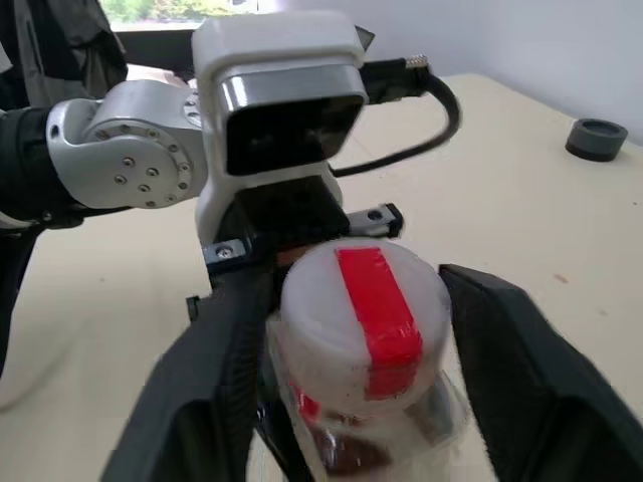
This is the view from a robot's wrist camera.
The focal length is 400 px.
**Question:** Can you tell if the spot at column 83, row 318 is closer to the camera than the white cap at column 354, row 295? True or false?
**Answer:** false

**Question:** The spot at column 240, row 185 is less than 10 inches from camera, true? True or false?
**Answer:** true

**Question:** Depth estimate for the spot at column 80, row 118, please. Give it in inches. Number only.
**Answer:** 7.9

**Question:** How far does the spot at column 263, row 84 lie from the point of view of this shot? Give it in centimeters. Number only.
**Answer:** 10.4

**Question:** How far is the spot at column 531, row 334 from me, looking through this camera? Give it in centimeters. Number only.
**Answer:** 6.8

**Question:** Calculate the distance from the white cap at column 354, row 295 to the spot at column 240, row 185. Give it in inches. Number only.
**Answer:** 3.0

